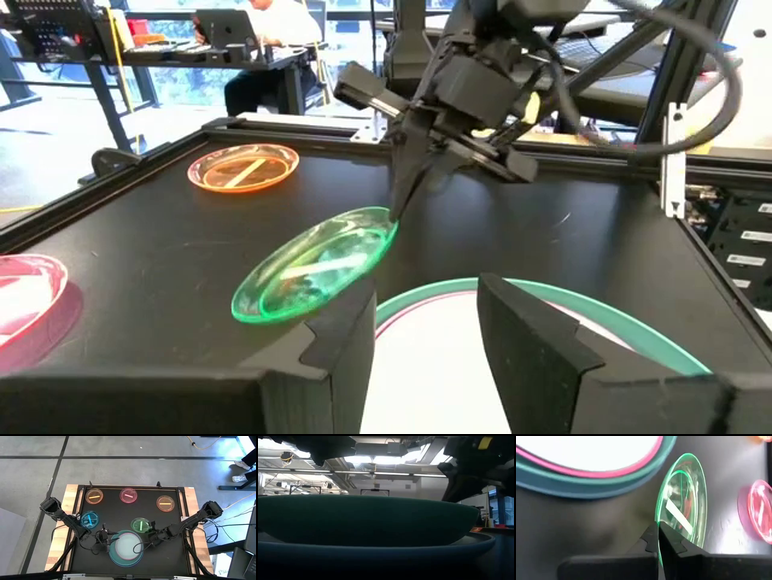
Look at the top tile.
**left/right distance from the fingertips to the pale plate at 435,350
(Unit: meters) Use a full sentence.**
The lateral shift required before the jaws line up with the pale plate at 435,350 is 0.021 meters to the right.

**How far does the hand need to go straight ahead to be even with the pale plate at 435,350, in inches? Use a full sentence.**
The forward offset of the pale plate at 435,350 from the gripper's fingertips along the approach axis is 4.9 inches.

